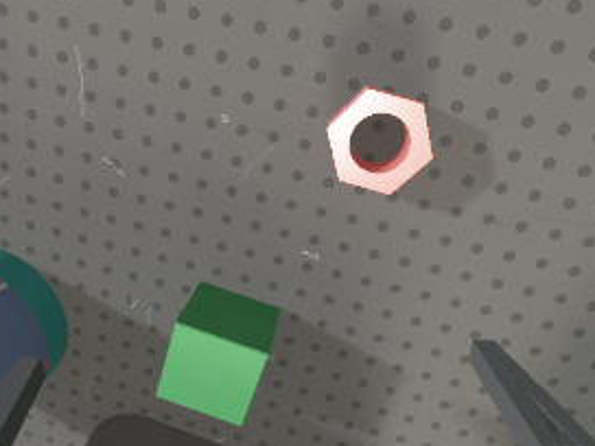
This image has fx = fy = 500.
Find out if the block at column 217, row 353 is farther than 0.11 m from the camera
Yes

Please tell me whether the nut at column 388, row 169 or the surface at column 68, row 442 is farther from the camera.
The surface at column 68, row 442

Which is more close to camera, the surface at column 587, row 16 or the surface at column 77, row 285?
The surface at column 587, row 16

Calculate the distance from the block at column 217, row 353 to the nut at column 388, row 169. (Unit: metres)
0.074 m

Find the distance between the surface at column 224, row 390 and the camera. (Unit: metres)
0.154 m

Judging from the image, how far is the surface at column 77, row 285 from the surface at column 68, row 442 (metres)?
0.079 m

Taking depth into account, what's the distance between the surface at column 587, row 16 and the surface at column 224, row 390 (metres)?
0.145 m

